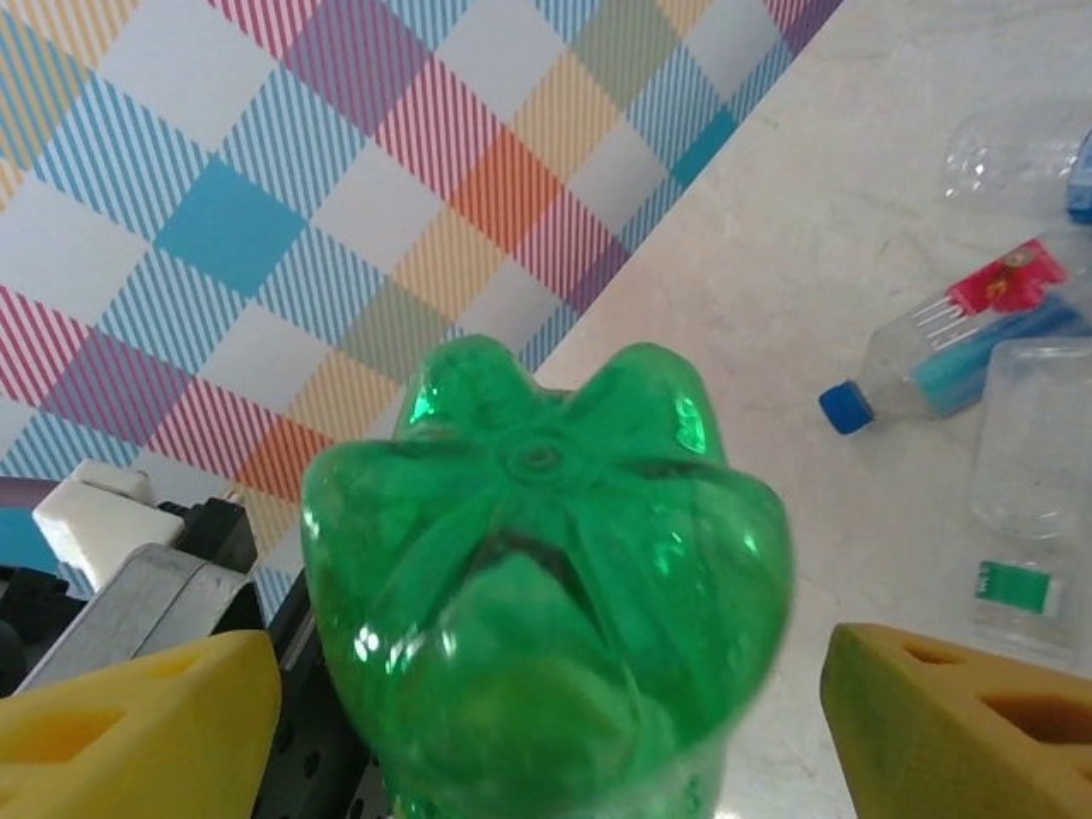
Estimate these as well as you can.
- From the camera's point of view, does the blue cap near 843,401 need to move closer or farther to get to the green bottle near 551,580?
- closer
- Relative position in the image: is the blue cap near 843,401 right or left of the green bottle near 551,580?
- right
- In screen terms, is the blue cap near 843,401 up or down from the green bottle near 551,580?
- up
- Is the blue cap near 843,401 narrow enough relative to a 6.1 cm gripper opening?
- yes
